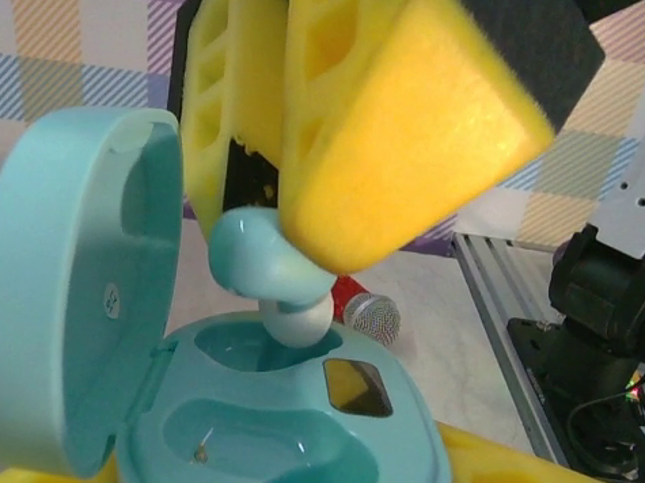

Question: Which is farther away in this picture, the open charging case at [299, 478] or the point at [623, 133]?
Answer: point at [623, 133]

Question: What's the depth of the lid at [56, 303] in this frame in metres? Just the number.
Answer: 0.043

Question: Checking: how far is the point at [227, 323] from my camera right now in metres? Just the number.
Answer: 0.088

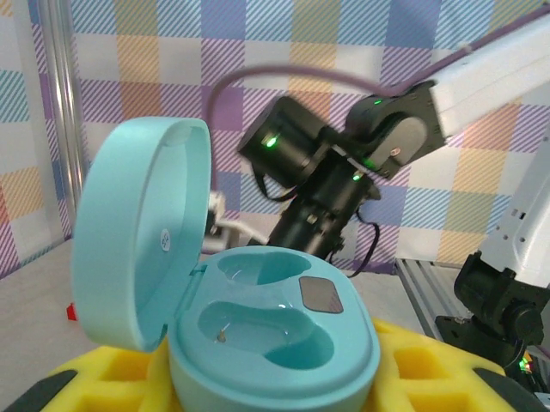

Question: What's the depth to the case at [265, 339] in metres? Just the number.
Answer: 0.066

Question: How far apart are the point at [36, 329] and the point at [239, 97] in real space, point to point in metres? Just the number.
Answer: 0.523

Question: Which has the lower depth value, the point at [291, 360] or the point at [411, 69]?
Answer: point at [291, 360]

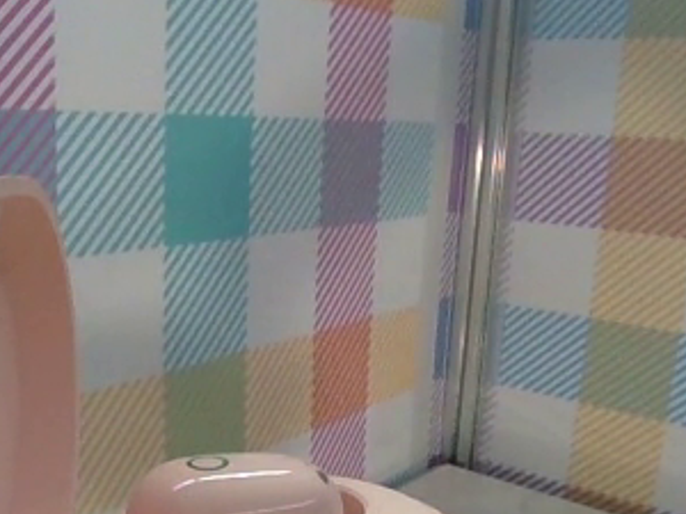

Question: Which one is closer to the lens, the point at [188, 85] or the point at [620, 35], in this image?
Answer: point at [188, 85]

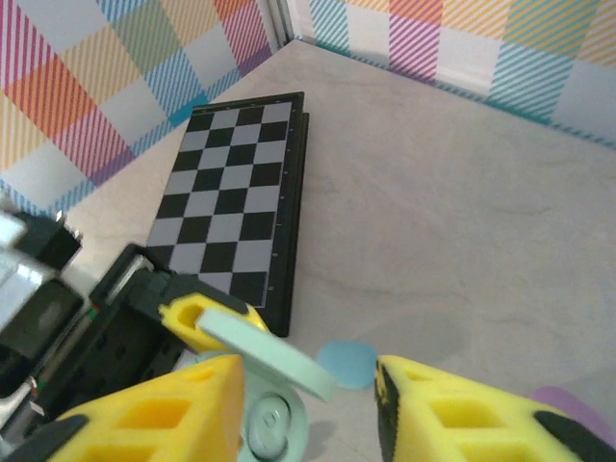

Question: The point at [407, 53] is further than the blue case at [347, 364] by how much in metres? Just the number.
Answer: 0.245

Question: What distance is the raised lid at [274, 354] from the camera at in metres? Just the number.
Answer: 0.130

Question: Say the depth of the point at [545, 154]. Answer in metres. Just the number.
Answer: 0.462

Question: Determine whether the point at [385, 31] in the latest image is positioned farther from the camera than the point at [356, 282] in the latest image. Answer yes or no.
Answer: Yes

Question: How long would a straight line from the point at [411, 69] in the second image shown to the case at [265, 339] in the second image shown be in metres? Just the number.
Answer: 0.689

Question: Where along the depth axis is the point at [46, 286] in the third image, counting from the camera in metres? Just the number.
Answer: 0.086

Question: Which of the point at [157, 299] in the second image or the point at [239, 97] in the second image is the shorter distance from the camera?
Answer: point at [157, 299] in the second image

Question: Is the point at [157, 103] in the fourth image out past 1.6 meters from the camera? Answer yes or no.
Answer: No

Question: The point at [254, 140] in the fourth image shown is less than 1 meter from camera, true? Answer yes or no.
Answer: Yes

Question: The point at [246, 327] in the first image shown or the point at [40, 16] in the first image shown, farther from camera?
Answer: point at [40, 16] in the first image shown

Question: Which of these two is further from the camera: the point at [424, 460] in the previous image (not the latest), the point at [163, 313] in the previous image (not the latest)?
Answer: point at [424, 460] in the previous image (not the latest)

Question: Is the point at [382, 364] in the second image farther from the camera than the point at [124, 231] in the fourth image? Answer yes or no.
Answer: No

